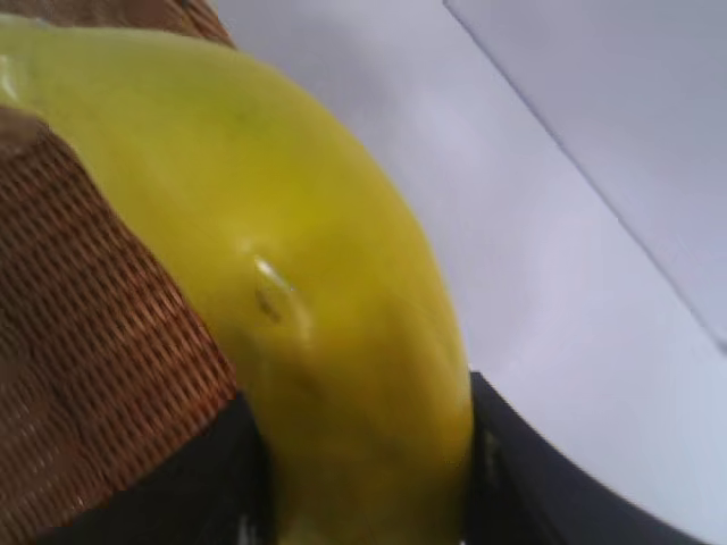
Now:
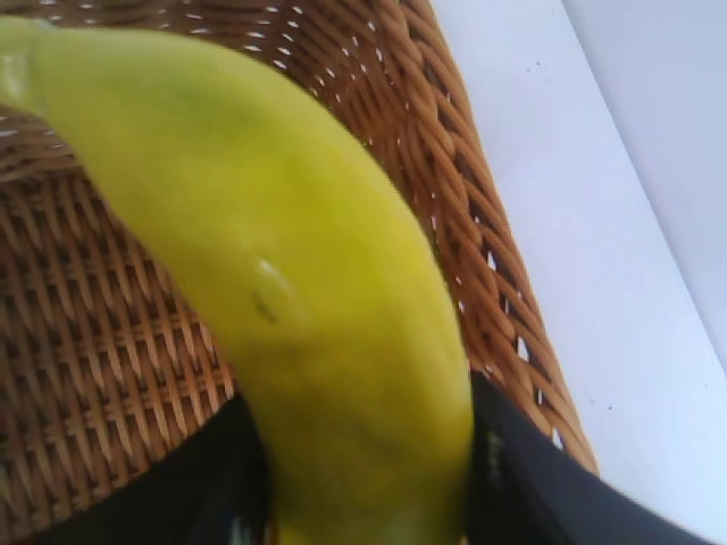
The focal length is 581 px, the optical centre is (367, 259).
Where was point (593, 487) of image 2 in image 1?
on the gripper
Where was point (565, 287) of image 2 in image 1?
[415, 130]
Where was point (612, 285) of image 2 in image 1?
[454, 118]
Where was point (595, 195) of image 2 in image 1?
[427, 57]
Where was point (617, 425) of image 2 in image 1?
[474, 213]
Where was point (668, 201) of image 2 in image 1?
[490, 43]
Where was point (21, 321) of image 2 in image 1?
[54, 232]
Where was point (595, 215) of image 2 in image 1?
[430, 71]
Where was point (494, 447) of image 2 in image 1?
on the gripper
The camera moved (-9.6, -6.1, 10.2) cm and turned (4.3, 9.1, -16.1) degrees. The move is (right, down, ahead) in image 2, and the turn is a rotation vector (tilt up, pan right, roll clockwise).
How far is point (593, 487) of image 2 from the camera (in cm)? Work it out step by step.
Match in image 1: it moves with the camera, so can't triangulate
Estimated depth ≈ 7.8 cm
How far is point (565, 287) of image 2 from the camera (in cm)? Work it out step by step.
Match in image 1: (415, 130)
Lens distortion: small
With the camera's turn undone = (415, 130) rotated by (-4.3, -9.1, 16.1) degrees = (351, 180)
Disparity in x = 351 − 565 = -214 px
Pixels from centre = 351 − 367 = -16 px
Depth = (focal length × move right − pixels from centre × move ahead) / disparity = (581 × (-9.6) − (-16) × 10.2) / (-214) = (-5577.6 − (-163.2)) / (-214) = -5414.4 / (-214) = 25.3 cm
